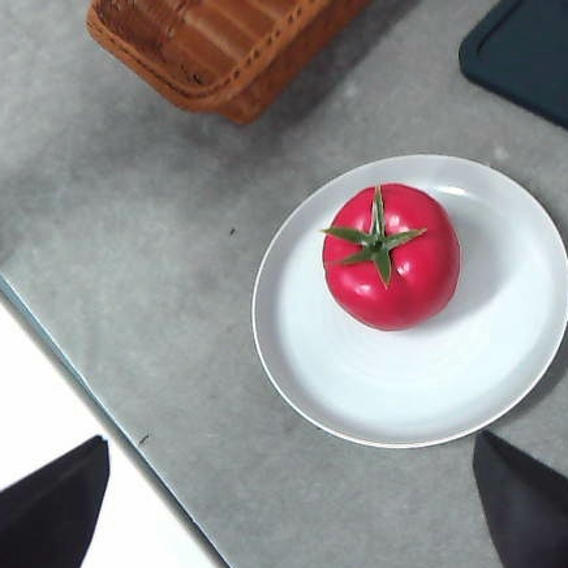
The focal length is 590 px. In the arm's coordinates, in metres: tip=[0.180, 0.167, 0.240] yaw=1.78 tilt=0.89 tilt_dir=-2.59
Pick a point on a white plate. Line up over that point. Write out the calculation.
White plate: at (430, 383)
Going straight down, the gripper lands at: (450, 542)
Error right in the picture ≈ -0.001 m
Error up in the picture ≈ 0.084 m
Picture right, in the arm's axes = (cos(yaw), sin(yaw)) = (cos(1.78), sin(1.78)) = (-0.208, 0.978)
Picture up, in the arm's axes = (-sin(yaw), cos(yaw)) = (-0.978, -0.208)
Move = error right × picture right + error up × picture up = -0.001 × (-0.208, 0.978) + 0.084 × (-0.978, -0.208) = (-0.082, -0.018) m
Goal = tip + move = (0.180, 0.167) + (-0.082, -0.018) = (0.098, 0.149) m
Distance to move = √((-0.082)² + (-0.018)²) = 0.084 m
Lined up before moving (within 0.02 m)? 0.084 ≥ 0.02, so no
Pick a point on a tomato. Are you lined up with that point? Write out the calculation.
Tomato: at (390, 250)
Going straight down, the gripper lands at: (450, 542)
Error right in the picture ≈ -0.005 m
Error up in the picture ≈ 0.135 m
Picture right, in the arm's axes = (cos(yaw), sin(yaw)) = (cos(1.78), sin(1.78)) = (-0.208, 0.978)
Picture up, in the arm's axes = (-sin(yaw), cos(yaw)) = (-0.978, -0.208)
Move = error right × picture right + error up × picture up = -0.005 × (-0.208, 0.978) + 0.135 × (-0.978, -0.208) = (-0.131, -0.033) m
Goal = tip + move = (0.180, 0.167) + (-0.131, -0.033) = (0.049, 0.134) m
Distance to move = √((-0.131)² + (-0.033)²) = 0.135 m
Lined up (within 0.02 m)? 0.135 ≥ 0.02, so no
